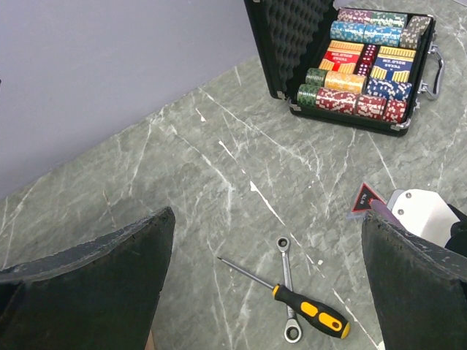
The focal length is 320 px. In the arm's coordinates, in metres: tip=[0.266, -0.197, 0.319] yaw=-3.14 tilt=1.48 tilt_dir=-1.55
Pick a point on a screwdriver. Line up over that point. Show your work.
Screwdriver: pixel (321, 316)
Spot straight below the gripper: (307, 322)
Offset right in the picture: about 0.017 m
Offset up in the picture: about 0.005 m
Picture right, in the arm's axes = (cos(yaw), sin(yaw)) = (cos(-3.14), sin(-3.14)) = (-1.000, -0.002)
Picture up, in the arm's axes = (-sin(yaw), cos(yaw)) = (0.002, -1.000)
Move = offset right * picture right + offset up * picture up = 0.017 * (-1.000, -0.002) + 0.005 * (0.002, -1.000) = (-0.017, -0.005) m
New position = tip + move = (0.266, -0.197) + (-0.017, -0.005) = (0.249, -0.202) m
Length of the move = sqrt((-0.017)^2 + (-0.005)^2) = 0.018 m
Lined up to begin with (within 0.02 m)? 0.018 < 0.02, so yes
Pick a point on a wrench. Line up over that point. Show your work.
Wrench: pixel (293, 332)
Spot straight below the gripper: (307, 322)
Offset right in the picture: about -0.020 m
Offset up in the picture: about -0.009 m
Picture right, in the arm's axes = (cos(yaw), sin(yaw)) = (cos(-3.14), sin(-3.14)) = (-1.000, -0.002)
Picture up, in the arm's axes = (-sin(yaw), cos(yaw)) = (0.002, -1.000)
Move = offset right * picture right + offset up * picture up = -0.020 * (-1.000, -0.002) + (-0.009) * (0.002, -1.000) = (0.020, 0.009) m
New position = tip + move = (0.266, -0.197) + (0.020, 0.009) = (0.286, -0.188) m
Length of the move = sqrt(0.020^2 + 0.009^2) = 0.022 m
Lined up to begin with (within 0.02 m)? 0.022 >= 0.02, so no
